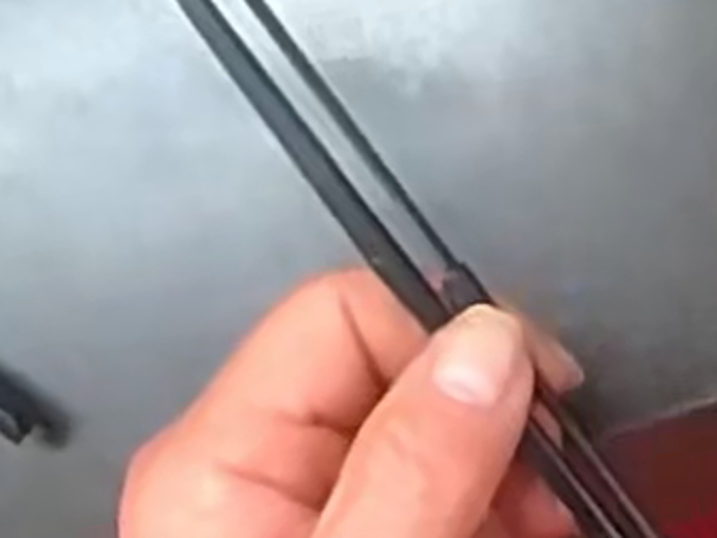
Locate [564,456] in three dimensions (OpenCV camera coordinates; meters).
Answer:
(0.034, 0.031, 0.249)

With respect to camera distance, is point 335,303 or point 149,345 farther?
point 149,345

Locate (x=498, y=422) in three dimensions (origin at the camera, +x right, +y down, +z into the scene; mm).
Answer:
(22, 24, 233)

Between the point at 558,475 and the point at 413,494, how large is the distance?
3.7cm

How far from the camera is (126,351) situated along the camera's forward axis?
329 mm

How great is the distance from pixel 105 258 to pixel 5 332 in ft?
0.093

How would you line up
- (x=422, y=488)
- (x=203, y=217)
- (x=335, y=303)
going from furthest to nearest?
(x=203, y=217) > (x=335, y=303) > (x=422, y=488)

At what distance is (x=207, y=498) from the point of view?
0.776 feet

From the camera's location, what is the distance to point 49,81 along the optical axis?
1.087ft

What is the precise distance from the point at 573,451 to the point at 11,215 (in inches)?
5.73

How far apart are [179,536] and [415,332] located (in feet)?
0.165

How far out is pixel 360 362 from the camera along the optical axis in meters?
0.248

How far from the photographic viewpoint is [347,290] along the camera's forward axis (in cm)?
24.8

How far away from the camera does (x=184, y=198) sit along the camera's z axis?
32.3cm

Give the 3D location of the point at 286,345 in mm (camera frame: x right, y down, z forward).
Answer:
(-12, 13, 247)

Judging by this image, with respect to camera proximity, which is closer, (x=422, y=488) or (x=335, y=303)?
(x=422, y=488)

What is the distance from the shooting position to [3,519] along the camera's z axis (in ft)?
1.086

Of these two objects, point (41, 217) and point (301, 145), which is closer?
point (301, 145)

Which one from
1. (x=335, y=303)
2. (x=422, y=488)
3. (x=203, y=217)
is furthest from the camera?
(x=203, y=217)

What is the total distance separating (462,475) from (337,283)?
0.135ft

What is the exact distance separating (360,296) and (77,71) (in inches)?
4.43

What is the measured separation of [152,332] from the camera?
32.7 cm

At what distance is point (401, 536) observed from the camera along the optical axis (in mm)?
222
